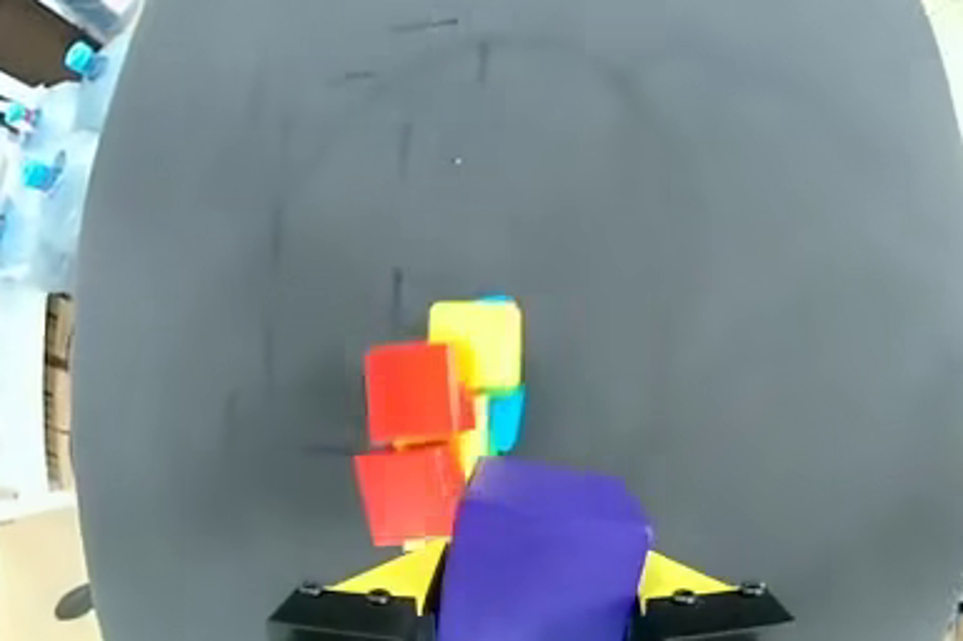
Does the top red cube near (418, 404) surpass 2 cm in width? yes
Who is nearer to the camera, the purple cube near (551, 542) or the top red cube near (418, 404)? the purple cube
